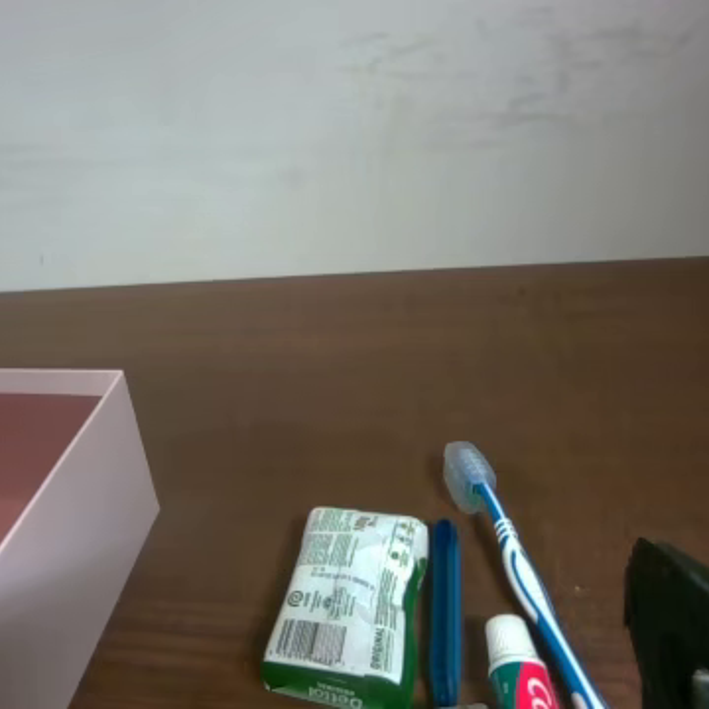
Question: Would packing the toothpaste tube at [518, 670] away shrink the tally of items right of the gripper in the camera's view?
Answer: Yes

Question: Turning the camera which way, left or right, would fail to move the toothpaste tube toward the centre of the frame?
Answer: Left

